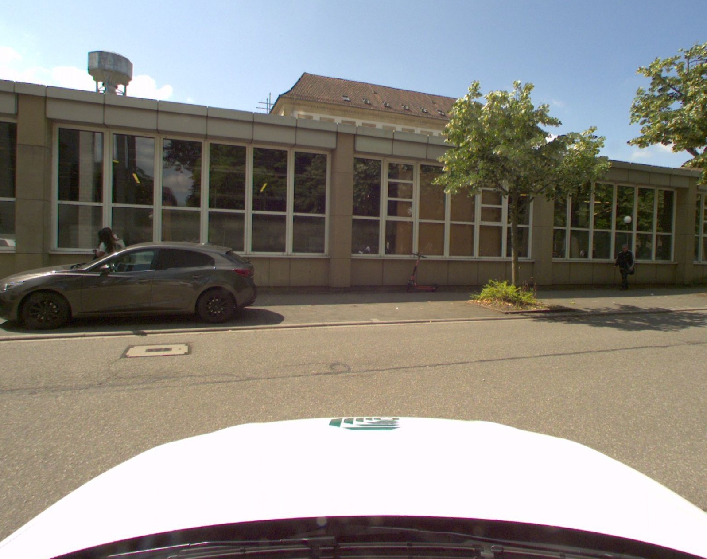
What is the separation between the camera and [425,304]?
1119 cm

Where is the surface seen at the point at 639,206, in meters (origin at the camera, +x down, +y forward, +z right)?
(-2.95, 17.23, 11.69)

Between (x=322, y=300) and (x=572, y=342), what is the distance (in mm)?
6107

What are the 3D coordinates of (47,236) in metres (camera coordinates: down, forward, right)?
(-1.03, 10.31, -7.31)

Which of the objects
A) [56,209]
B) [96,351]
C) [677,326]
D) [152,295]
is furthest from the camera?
[56,209]

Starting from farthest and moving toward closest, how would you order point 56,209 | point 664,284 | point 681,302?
point 664,284
point 681,302
point 56,209

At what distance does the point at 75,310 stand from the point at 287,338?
11.8 ft

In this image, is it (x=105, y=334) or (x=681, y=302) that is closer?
(x=105, y=334)

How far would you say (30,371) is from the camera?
5.11 meters

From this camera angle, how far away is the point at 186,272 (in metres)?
7.85

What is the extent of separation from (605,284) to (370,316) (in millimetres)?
11986

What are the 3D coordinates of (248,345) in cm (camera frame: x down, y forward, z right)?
(99, 672, -162)

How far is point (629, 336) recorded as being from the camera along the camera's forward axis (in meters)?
7.94

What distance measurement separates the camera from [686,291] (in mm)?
16659

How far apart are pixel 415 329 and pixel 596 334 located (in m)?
3.37

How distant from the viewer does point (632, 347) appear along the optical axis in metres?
7.03

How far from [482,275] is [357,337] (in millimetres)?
8676

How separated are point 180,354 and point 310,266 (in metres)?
7.01

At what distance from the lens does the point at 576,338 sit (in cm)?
768

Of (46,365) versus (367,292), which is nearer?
(46,365)

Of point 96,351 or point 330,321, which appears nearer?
point 96,351

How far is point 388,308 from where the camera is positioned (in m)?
10.4

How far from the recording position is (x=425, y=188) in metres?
14.0
